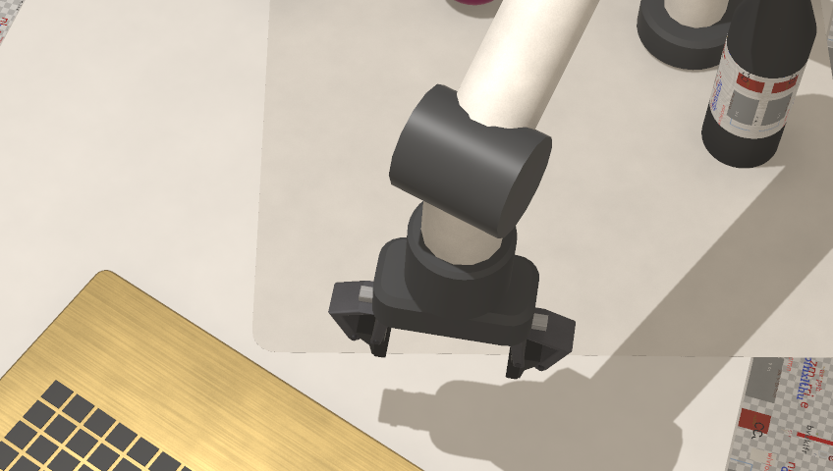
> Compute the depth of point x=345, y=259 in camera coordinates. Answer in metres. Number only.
1.32
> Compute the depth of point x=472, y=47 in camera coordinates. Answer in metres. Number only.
1.43
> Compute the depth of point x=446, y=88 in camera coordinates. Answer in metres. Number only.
1.01
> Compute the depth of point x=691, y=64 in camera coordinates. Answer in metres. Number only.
1.41
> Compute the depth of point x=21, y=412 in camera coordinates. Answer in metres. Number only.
1.24
